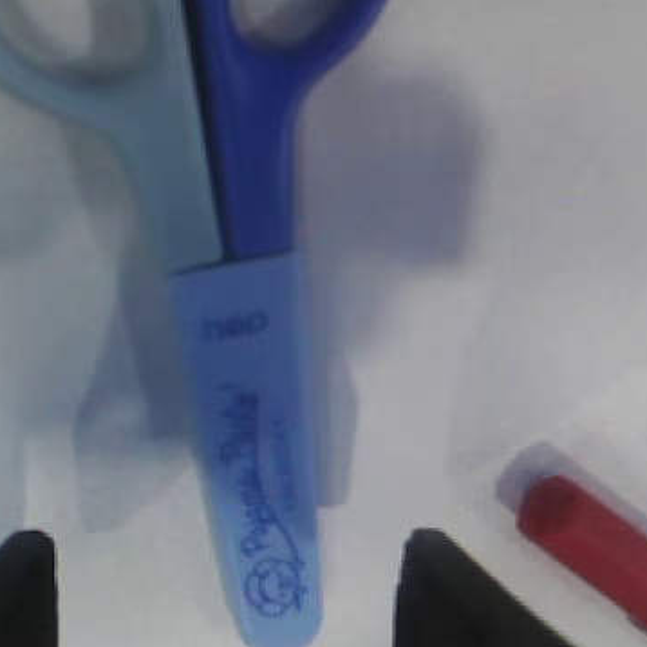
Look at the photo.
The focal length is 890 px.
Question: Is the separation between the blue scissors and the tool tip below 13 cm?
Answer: yes

